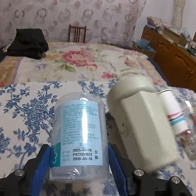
- What's the minimum gripper opening that fits around the pale blue label at pixel (80, 134)? (Unit: centimetres)
= 3.8
- Identify whichever of the pale blue label at pixel (80, 134) and the floral cover at pixel (77, 64) lies farther from the camera.
= floral cover
